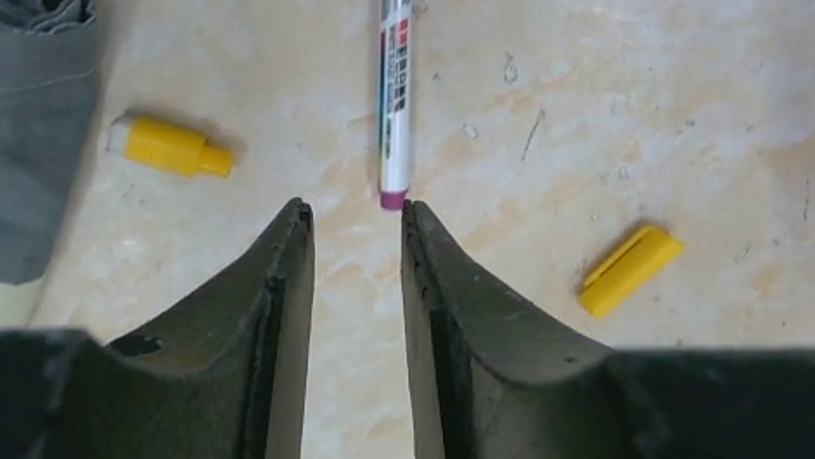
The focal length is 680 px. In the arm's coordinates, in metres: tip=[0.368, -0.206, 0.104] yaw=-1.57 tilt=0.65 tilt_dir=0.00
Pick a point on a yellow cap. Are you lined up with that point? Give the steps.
Yellow cap: pixel (651, 248)
Going straight down, the gripper lands at: (362, 133)
Error right in the picture ≈ 0.103 m
Error up in the picture ≈ -0.041 m
Picture right, in the arm's axes = (cos(yaw), sin(yaw)) = (cos(-1.57), sin(-1.57)) = (0.001, -1.000)
Picture up, in the arm's axes = (-sin(yaw), cos(yaw)) = (1.000, 0.001)
Move = error right × picture right + error up × picture up = 0.103 × (0.001, -1.000) + (-0.041) × (1.000, 0.001) = (-0.041, -0.103) m
Goal = tip + move = (0.368, -0.206) + (-0.041, -0.103) = (0.327, -0.309) m
Distance to move = √((-0.041)² + (-0.103)²) = 0.111 m
Lined up (within 0.02 m)? 0.111 ≥ 0.02, so no
